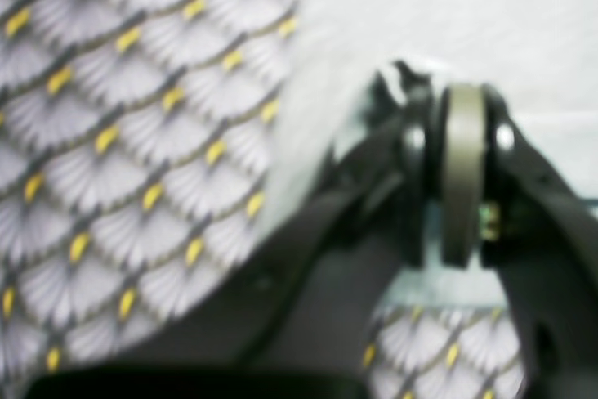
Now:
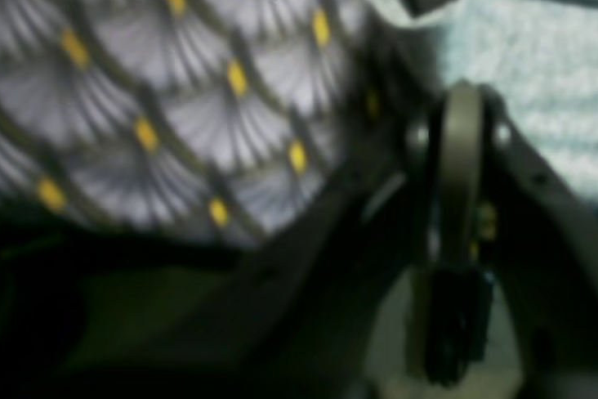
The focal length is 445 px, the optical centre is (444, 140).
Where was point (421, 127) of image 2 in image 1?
on the gripper
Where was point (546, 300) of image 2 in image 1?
on the gripper
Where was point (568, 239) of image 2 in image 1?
on the gripper
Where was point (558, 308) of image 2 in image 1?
on the gripper
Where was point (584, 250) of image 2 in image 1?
on the gripper
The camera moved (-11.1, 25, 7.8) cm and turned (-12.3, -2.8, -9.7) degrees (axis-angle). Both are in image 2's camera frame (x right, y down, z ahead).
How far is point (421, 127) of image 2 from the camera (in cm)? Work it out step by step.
In image 1: it moves with the camera, so can't triangulate
Estimated depth ≈ 10.1 cm
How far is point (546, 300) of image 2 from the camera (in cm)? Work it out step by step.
In image 1: it moves with the camera, so can't triangulate
Estimated depth ≈ 7.9 cm
